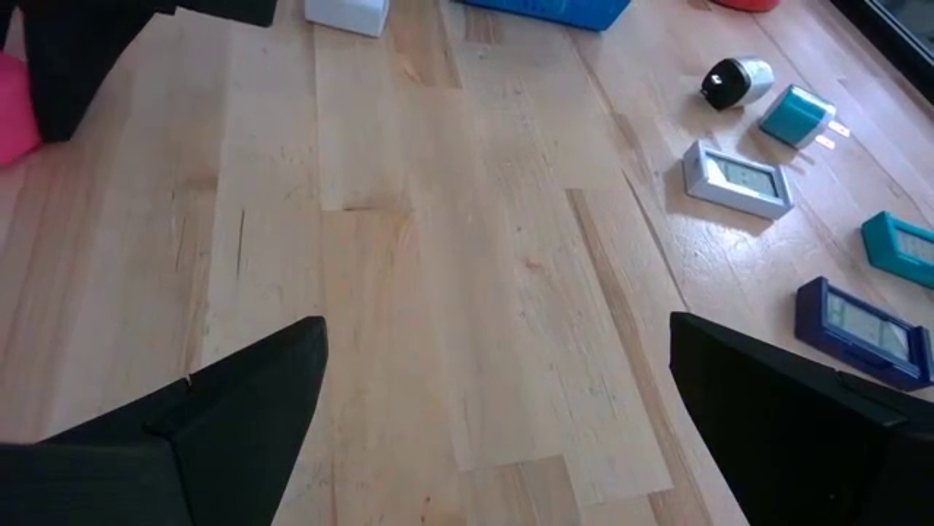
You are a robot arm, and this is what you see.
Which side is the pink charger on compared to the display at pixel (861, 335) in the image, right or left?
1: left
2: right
1
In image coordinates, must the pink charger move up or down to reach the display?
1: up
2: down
2
